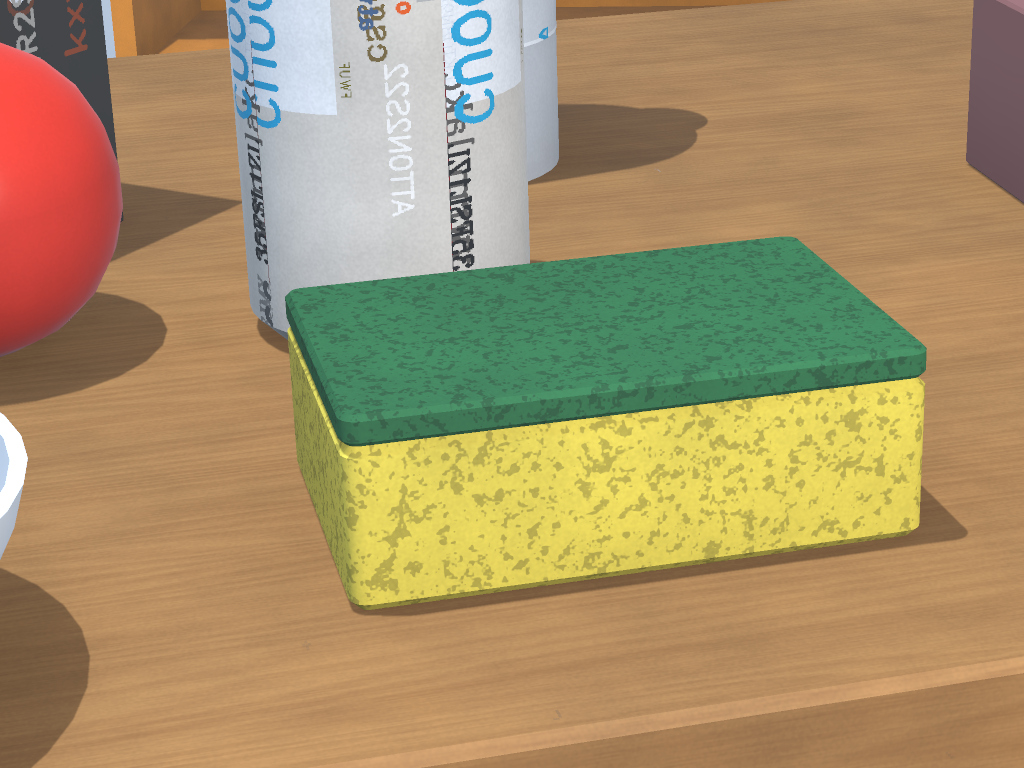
Prompt: Which is nearer to us in this shot, the point at 682,337 or the point at 953,27?
Response: The point at 682,337.

Prompt: Does the point at 317,458 or the point at 119,46 sit farther from the camera?
Response: Probably the point at 119,46.

Prompt: Please report the distance between the lens and the sponge near 600,418.
Response: Looks like 38.8 centimeters.

Prompt: Which is the more distant of the point at 355,457 and the point at 691,271?
Response: The more distant is the point at 691,271.

Prompt: What's the camera's distance to the point at 194,330?
Response: Approximately 52.9 centimeters.

